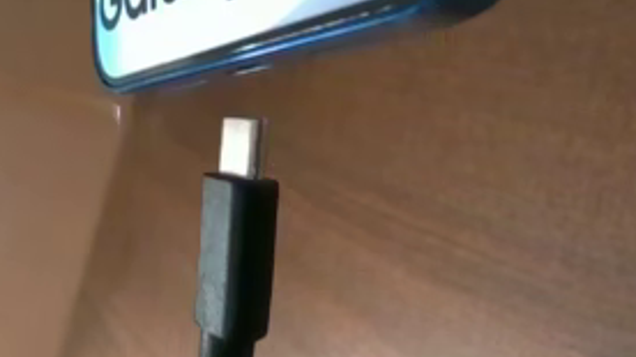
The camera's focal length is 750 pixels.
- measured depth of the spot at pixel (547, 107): 0.410m.
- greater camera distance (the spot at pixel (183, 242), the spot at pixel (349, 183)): The spot at pixel (183, 242).
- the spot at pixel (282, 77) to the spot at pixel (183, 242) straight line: 0.190m.
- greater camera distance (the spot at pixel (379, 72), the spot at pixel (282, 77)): The spot at pixel (282, 77).
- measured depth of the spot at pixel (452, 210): 0.448m.
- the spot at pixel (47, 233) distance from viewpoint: 0.850m.
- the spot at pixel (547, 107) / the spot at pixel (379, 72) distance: 0.144m.
